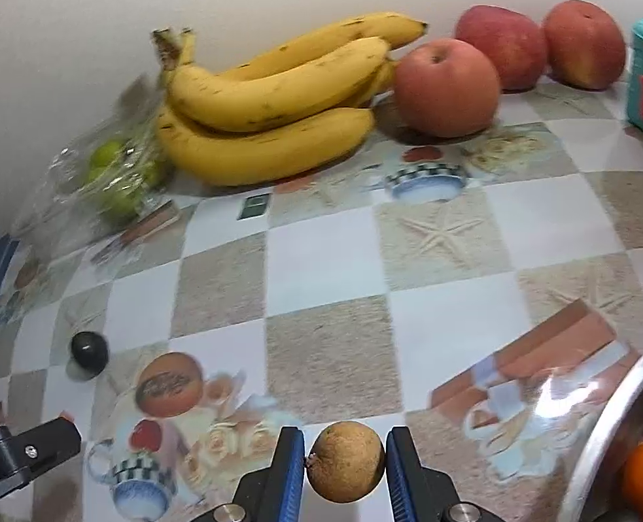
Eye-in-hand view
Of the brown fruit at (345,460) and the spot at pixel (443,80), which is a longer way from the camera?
the spot at pixel (443,80)
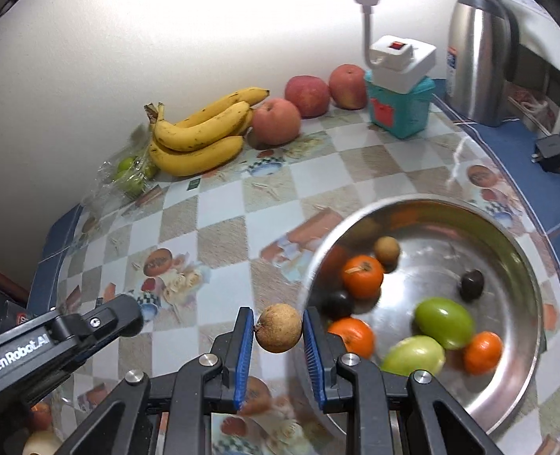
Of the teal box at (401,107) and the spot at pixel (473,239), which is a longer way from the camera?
the teal box at (401,107)
